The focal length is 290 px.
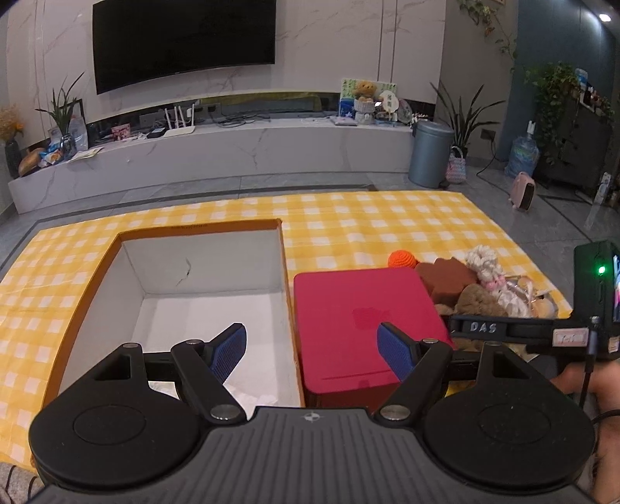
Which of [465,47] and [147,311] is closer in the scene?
[147,311]

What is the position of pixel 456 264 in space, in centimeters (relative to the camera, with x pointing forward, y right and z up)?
(40.5, 21.9, -0.2)

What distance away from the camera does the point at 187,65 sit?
1337 mm

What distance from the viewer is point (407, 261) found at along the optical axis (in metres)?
0.407

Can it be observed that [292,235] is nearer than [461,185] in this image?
Yes

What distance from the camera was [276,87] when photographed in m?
1.630

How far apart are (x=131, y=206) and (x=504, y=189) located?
2640 mm

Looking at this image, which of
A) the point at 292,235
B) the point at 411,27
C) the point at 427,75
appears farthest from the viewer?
the point at 427,75

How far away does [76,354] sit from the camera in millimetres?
192

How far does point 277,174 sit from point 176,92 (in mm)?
908

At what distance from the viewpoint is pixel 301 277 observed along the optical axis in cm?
25.7

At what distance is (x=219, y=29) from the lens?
4.030 feet

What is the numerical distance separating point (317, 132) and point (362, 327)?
64.55 inches

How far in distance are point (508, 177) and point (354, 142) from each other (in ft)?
5.269

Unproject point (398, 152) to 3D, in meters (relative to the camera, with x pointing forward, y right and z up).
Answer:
(1.772, 0.571, 0.735)

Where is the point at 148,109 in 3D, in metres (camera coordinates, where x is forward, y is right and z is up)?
(1.536, -1.110, 1.038)

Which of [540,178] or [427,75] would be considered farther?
[540,178]

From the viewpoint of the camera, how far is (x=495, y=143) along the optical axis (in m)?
2.120

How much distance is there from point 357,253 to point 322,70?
1666 millimetres

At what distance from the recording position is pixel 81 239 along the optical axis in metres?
0.484

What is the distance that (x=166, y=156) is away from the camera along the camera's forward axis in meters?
1.547

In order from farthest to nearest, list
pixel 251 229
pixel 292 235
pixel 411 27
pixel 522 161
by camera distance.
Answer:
pixel 522 161 > pixel 411 27 > pixel 292 235 > pixel 251 229

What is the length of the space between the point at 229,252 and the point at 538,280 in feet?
1.810
